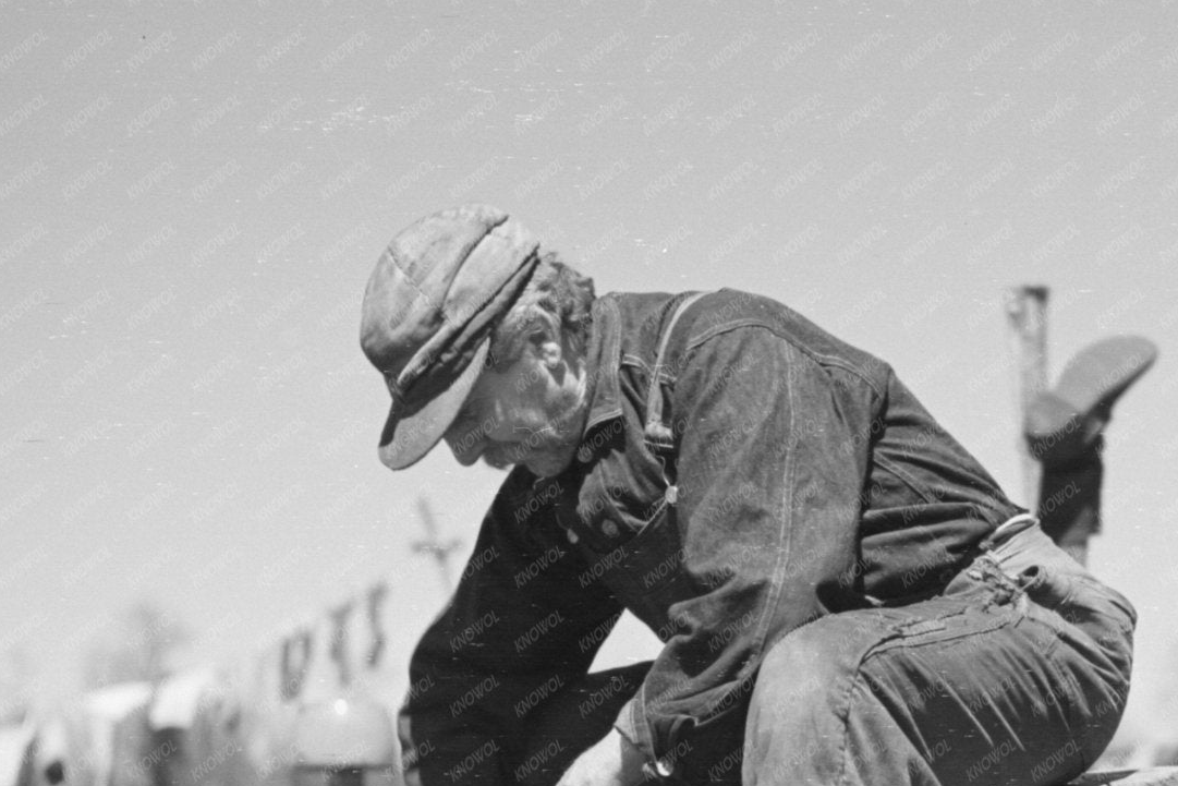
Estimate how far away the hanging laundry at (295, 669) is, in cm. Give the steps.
Endpoints: (299, 627), (288, 703)
Actual size ≈ 33.1 cm
Size in pixels = √((299 − 288)² + (703 − 627)²) = 77 px
Focal length ≈ 2160 px
Distance from the camera = focal length × actual size ÷ size in pixels = 2160 × 33.1 ÷ 77 = 928.5 cm
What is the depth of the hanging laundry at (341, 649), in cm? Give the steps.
Endpoints: (346, 600), (343, 688)
Actual size ≈ 37.3 cm
Size in pixels = √((346 − 343)² + (688 − 600)²) = 88 px
Distance from the camera = focal length × actual size ÷ size in pixels = 2160 × 37.3 ÷ 88 = 915.5 cm
